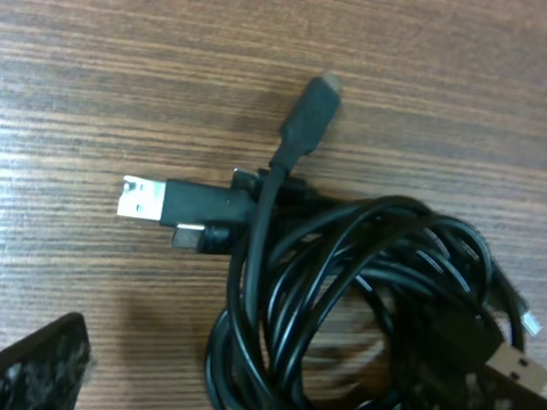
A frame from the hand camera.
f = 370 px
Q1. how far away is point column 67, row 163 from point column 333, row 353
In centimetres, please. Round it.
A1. Around 11 cm.

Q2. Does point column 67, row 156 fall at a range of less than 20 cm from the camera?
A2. Yes.

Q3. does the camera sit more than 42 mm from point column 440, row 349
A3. Yes.

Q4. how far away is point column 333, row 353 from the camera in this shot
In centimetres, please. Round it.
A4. Its depth is about 13 cm.

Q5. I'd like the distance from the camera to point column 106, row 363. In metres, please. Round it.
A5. About 0.11 m from the camera.

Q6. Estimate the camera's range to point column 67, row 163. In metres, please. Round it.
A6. 0.11 m.

